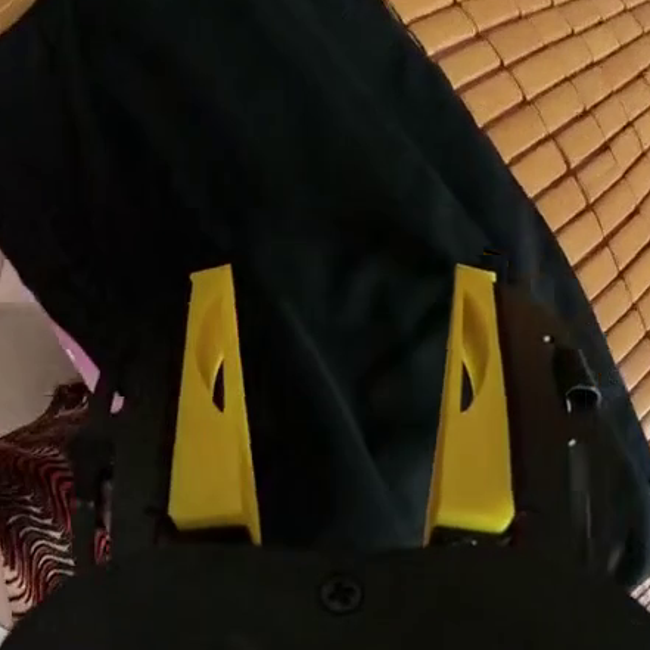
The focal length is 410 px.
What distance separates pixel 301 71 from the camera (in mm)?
153

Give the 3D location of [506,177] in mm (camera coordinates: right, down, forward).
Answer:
(84, -66, 171)

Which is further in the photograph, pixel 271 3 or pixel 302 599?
pixel 271 3

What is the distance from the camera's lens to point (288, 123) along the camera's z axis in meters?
0.157

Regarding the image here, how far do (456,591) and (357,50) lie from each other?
0.626 ft

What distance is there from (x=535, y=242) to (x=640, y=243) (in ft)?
0.265

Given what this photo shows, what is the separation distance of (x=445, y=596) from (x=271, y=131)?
16.3 centimetres

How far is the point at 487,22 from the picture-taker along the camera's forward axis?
165 millimetres

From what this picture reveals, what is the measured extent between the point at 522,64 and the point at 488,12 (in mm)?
34

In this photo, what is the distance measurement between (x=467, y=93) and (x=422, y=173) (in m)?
0.050

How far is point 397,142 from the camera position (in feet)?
0.533

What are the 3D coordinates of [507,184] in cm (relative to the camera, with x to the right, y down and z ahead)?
(8.4, -6.3, 17.1)

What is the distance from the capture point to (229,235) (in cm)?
16.4

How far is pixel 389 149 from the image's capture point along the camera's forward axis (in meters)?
0.162

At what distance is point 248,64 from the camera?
152 mm

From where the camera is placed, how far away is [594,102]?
0.174m

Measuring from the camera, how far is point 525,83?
0.562 feet

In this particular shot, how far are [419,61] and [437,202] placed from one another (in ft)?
0.226

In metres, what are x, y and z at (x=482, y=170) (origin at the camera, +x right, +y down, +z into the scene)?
(0.071, -0.068, 0.169)
